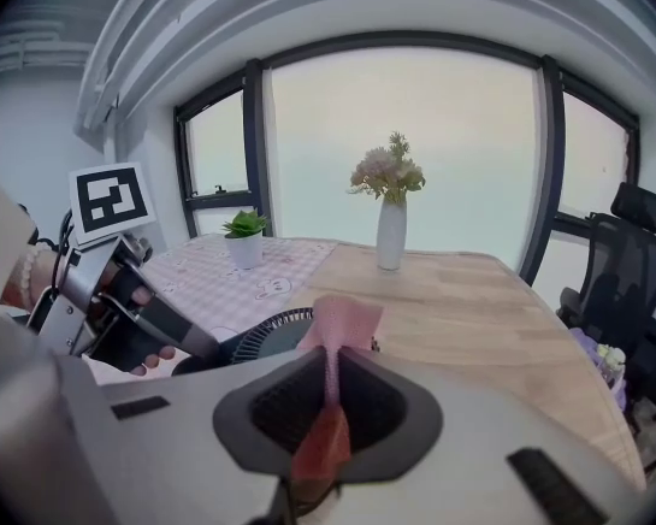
Q1. What's the difference between how far the fan near (263, 337) is and how far the pink cloth near (337, 325) is from the camera?
A. 4.1 in
B. 2.7 in
A1. B. 2.7 in

Q2. How much distance separates the camera from point (294, 298)?
A. 10.2 in
B. 14.8 in
C. 21.4 in
D. 31.0 in
A2. B. 14.8 in

Q3. Which of point (229, 406) and point (405, 230) is at the greater distance from the camera?
A. point (405, 230)
B. point (229, 406)
A3. A. point (405, 230)

